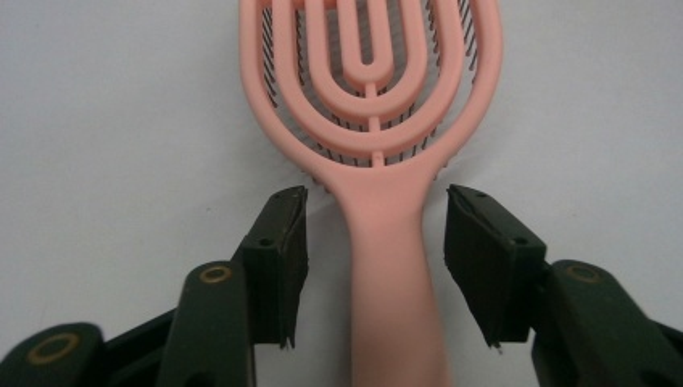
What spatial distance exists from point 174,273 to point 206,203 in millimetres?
25

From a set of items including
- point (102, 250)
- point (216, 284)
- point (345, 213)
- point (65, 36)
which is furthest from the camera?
point (65, 36)

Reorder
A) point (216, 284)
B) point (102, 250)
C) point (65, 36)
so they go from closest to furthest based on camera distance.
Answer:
point (216, 284) → point (102, 250) → point (65, 36)

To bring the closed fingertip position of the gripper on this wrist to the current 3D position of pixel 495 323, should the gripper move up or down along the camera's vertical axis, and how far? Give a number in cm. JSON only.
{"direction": "down", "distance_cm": 1.9}

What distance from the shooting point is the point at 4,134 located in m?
0.125

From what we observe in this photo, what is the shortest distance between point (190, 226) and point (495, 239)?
94 mm

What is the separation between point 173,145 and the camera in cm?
12.5

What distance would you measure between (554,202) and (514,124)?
31 mm

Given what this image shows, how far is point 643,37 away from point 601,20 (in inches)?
0.69

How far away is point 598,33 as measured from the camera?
0.142 meters

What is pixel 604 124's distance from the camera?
0.130 m

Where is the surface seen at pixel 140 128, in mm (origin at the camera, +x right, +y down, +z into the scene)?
(-73, -24, 127)

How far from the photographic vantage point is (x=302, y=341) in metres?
0.107

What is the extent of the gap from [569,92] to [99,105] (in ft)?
0.586

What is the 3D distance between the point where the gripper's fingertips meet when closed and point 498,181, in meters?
0.048

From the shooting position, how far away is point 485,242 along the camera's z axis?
0.243 ft

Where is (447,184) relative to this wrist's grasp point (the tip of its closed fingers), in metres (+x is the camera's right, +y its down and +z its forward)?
(0.027, -0.011, 0.009)

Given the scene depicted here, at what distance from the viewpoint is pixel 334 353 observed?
106mm

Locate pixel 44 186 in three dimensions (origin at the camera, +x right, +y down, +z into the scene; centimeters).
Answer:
(-10.3, -0.3, 12.0)

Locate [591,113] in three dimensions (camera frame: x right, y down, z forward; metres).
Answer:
(0.095, -0.030, 0.131)

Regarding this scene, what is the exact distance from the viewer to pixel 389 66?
0.289 feet

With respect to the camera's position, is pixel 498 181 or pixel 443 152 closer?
pixel 443 152

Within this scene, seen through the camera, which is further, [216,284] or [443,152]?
[443,152]

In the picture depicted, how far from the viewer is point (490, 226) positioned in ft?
0.242

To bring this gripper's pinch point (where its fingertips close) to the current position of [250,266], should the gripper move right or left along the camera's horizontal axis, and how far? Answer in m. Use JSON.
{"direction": "left", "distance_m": 0.028}

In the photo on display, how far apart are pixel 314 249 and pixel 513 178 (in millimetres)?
74

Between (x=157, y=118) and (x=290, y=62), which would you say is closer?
(x=290, y=62)
